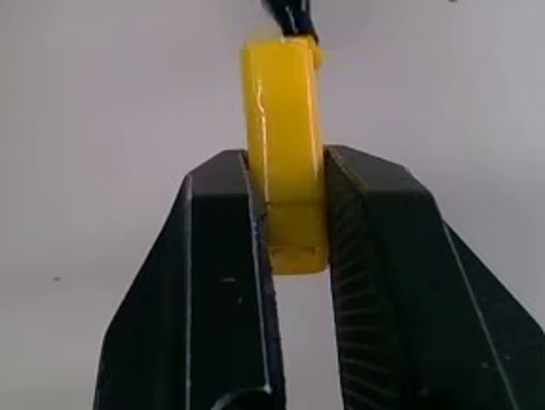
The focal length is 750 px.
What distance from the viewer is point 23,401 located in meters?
0.145

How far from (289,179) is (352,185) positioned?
0.015 metres

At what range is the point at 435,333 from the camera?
0.067 meters

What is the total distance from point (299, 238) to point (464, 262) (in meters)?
0.026

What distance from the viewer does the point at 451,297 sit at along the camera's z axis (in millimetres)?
70

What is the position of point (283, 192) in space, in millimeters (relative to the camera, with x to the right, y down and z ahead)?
(1, -2, 96)

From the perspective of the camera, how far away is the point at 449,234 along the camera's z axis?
76 mm

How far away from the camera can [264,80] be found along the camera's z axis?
9.9 cm

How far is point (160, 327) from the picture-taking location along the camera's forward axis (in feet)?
0.218

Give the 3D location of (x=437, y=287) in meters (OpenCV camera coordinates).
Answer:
(0.015, 0.007, 0.070)

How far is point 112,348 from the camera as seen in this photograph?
66mm

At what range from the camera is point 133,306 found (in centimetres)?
6.9

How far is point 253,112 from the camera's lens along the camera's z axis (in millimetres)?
98

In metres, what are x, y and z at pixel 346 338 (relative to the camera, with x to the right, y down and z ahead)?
(0.008, 0.014, 0.083)
